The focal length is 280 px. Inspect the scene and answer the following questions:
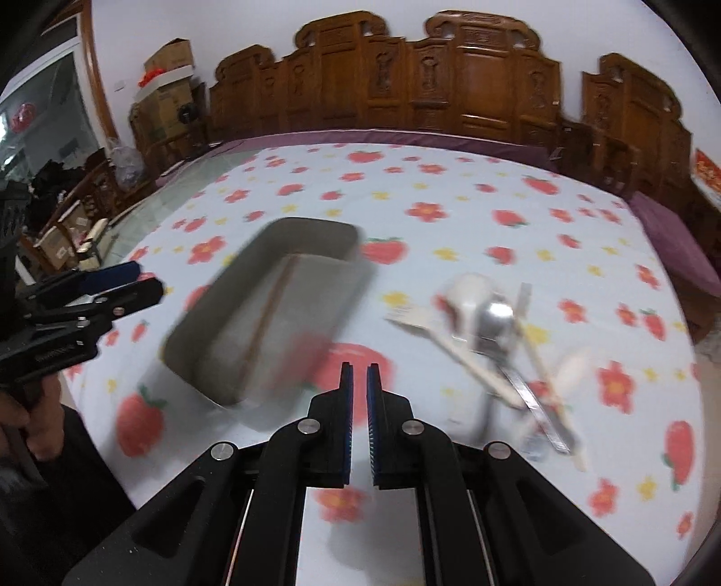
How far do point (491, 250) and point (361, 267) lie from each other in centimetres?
16.8

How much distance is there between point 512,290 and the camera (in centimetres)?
26.6

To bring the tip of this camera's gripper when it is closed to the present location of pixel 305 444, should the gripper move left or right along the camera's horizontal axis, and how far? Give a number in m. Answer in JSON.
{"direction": "left", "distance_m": 0.017}

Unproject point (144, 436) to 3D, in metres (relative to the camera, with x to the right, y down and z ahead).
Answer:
(-0.216, 0.133, 0.193)

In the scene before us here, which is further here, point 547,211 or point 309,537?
point 547,211

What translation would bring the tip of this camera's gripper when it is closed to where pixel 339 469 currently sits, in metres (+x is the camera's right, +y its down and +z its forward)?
(-0.006, 0.009, -0.063)

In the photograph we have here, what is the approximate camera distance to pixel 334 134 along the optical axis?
1.104 meters

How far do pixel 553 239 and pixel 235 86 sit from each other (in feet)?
6.345

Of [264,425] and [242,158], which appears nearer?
[264,425]

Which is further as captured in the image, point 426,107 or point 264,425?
point 426,107

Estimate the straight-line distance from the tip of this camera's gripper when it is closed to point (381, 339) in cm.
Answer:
12.0

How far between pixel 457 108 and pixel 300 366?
4.091 feet

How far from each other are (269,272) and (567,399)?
342 millimetres

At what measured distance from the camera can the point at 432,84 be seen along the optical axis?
90.6cm

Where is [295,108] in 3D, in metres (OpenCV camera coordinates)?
(-0.349, -1.075, 1.219)

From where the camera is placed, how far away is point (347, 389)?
0.102 meters

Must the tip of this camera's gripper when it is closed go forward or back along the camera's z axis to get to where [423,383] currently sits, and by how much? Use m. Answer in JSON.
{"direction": "forward", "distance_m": 0.085}

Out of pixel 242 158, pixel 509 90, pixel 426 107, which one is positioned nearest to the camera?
pixel 242 158

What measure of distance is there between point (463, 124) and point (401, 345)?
1.165 metres

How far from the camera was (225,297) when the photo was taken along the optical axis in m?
0.264

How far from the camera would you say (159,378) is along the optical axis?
238mm

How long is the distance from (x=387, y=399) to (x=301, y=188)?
0.467 meters

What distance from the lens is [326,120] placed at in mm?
1201

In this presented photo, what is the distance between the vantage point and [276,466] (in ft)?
0.202

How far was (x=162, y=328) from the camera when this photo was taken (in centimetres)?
28.6

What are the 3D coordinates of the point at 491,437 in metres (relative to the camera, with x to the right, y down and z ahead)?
(0.100, 0.101, 0.175)

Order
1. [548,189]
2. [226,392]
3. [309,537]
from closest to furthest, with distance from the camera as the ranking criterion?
1. [309,537]
2. [226,392]
3. [548,189]
